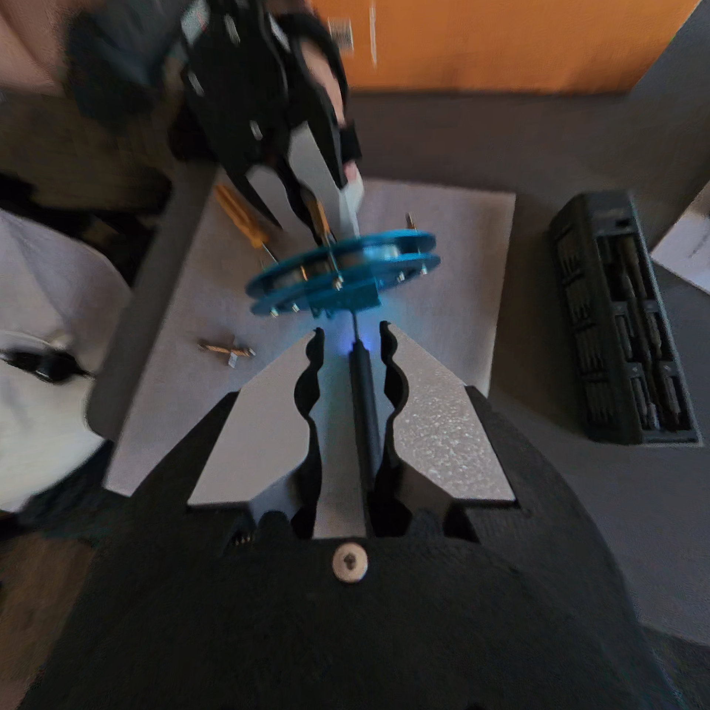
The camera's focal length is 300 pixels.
Q1. Would pixel (540, 293) be farther from the viewpoint than pixel (370, 152)?
A1. No.

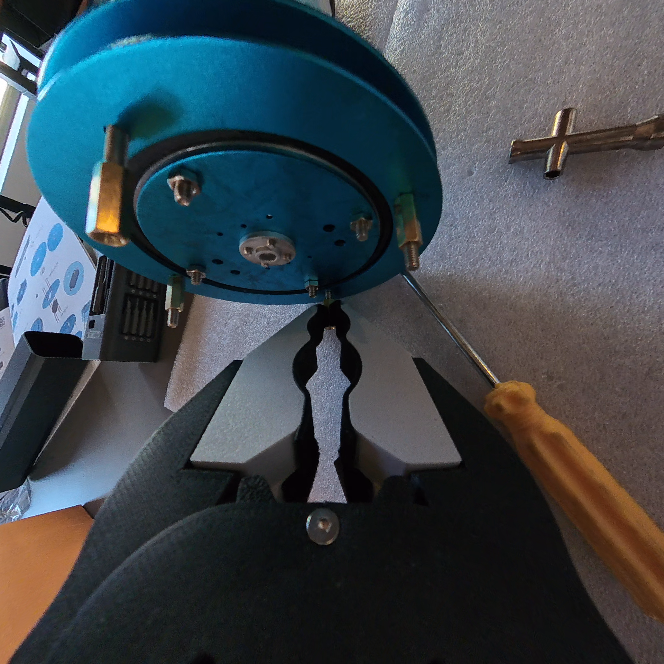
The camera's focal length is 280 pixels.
Q2. Would pixel (161, 450) be farther from the viewpoint than pixel (441, 114)?
A2. No.

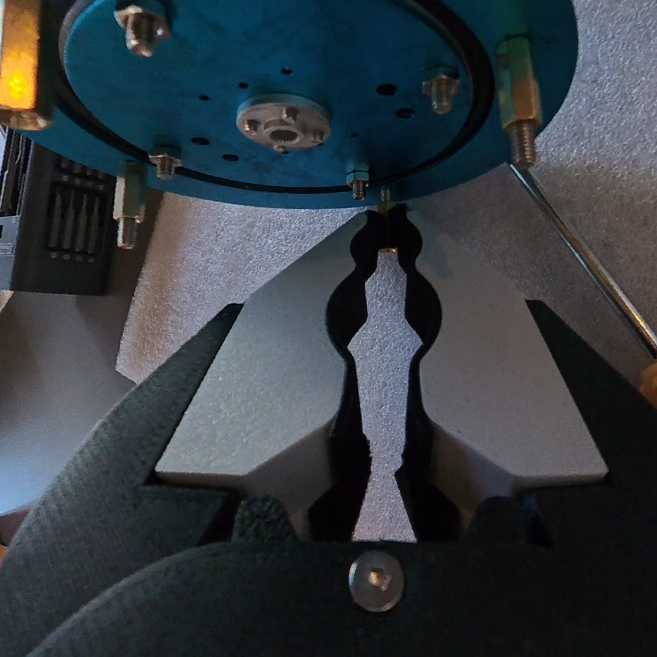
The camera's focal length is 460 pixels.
Q3. Would pixel (69, 24) be farther from the viewpoint than pixel (325, 272)?
A3. No.

